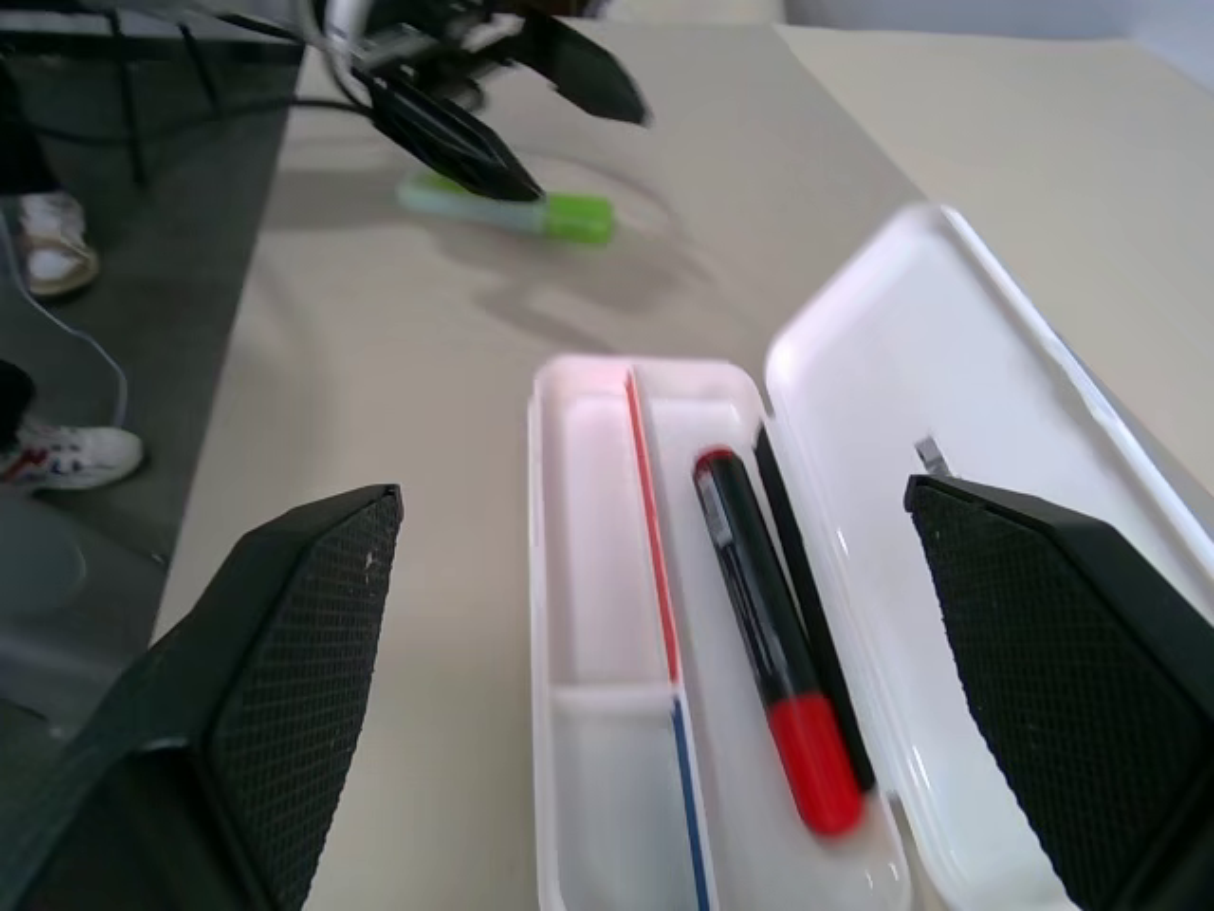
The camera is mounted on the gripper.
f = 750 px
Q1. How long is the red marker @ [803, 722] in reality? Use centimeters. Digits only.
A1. 12.6

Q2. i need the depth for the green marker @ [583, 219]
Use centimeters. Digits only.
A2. 37.6

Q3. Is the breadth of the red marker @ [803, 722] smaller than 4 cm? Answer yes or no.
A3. Yes

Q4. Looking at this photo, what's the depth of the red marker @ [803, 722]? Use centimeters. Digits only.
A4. 20.7

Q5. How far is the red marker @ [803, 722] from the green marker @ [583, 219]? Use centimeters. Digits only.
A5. 26.4

